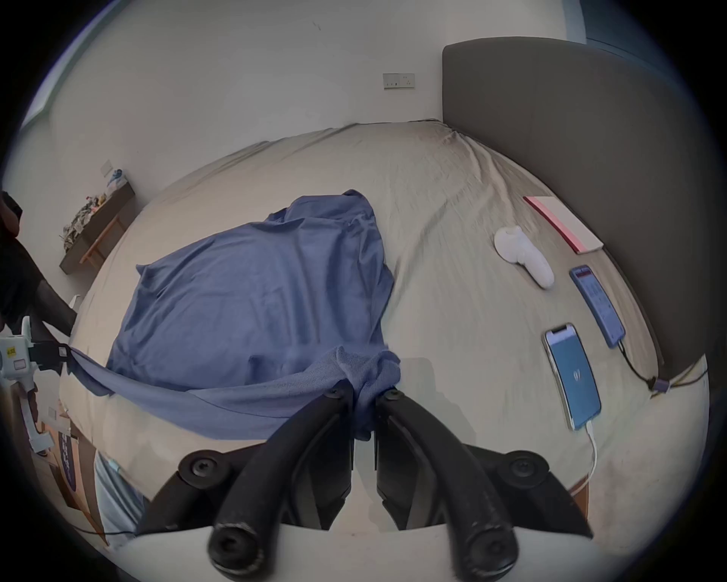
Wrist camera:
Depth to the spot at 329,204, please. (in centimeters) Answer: Around 39.2 cm.
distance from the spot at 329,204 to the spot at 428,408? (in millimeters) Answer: Just about 375 mm.
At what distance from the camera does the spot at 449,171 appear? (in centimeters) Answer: Around 51.1 cm.
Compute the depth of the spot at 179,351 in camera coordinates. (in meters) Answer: Looks like 0.261 m.
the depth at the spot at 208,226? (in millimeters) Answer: It's about 479 mm away.
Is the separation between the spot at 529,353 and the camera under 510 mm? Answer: Yes
